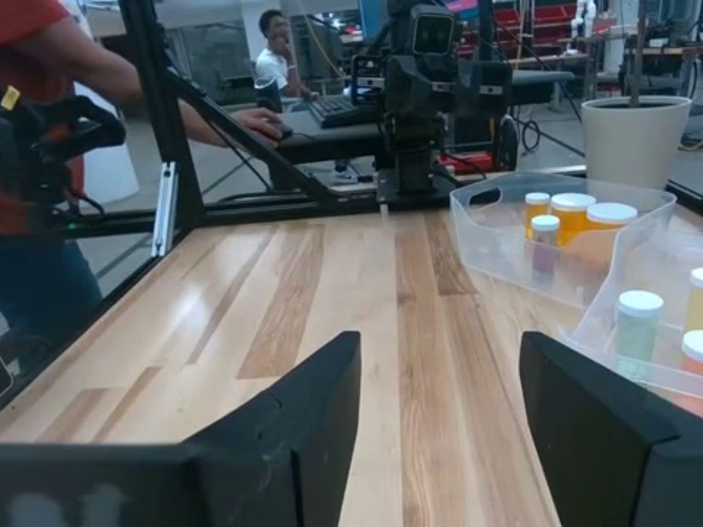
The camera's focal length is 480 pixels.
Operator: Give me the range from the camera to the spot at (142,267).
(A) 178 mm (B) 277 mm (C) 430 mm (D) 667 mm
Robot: D
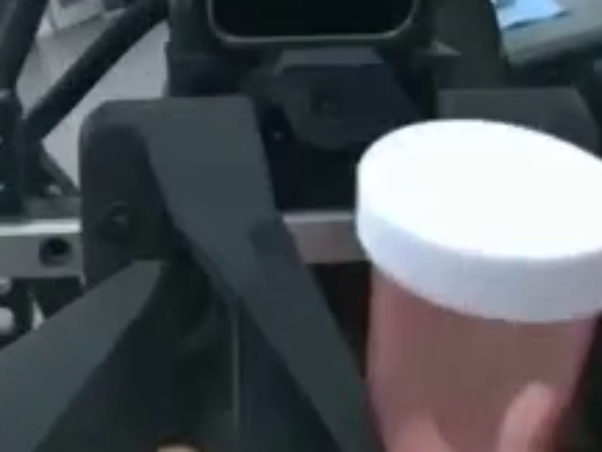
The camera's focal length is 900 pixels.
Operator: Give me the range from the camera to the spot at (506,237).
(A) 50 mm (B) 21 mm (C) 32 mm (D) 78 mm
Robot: D
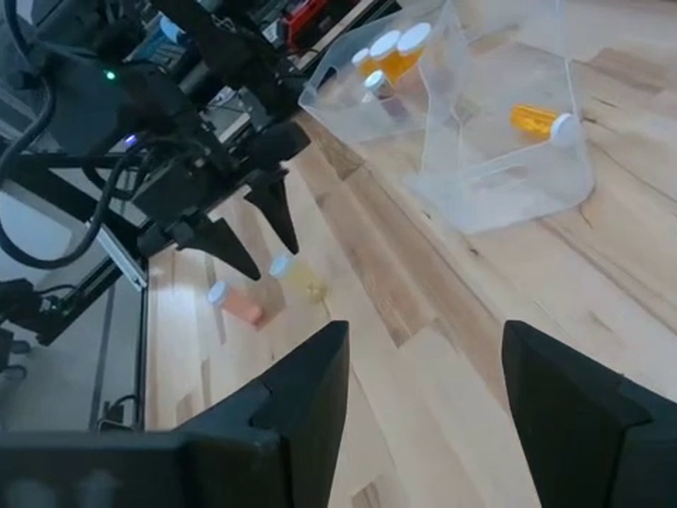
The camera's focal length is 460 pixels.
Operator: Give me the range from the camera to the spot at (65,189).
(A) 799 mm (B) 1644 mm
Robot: A
